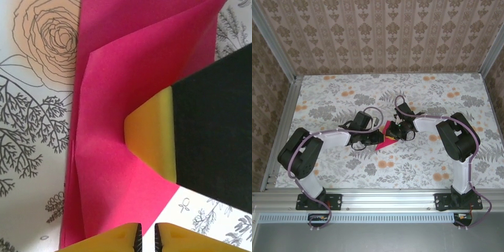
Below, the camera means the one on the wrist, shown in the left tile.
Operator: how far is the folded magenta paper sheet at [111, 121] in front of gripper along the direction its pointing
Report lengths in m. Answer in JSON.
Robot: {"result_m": 0.037}
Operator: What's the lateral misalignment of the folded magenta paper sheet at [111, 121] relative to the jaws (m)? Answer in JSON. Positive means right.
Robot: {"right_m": -0.017}
